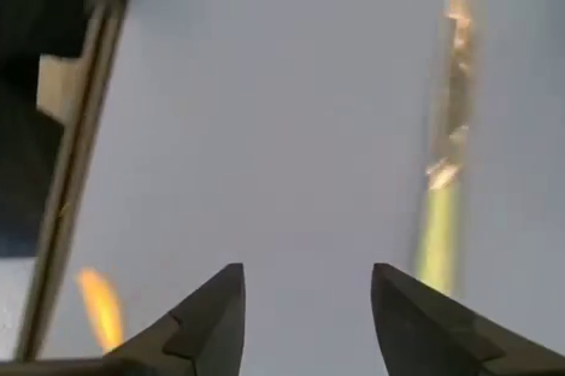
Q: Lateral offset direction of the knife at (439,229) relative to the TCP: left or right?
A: right
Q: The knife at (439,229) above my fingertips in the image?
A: yes
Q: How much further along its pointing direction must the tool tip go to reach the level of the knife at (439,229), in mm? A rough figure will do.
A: 108 mm
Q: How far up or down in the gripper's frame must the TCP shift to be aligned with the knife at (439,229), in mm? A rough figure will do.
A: down by 28 mm
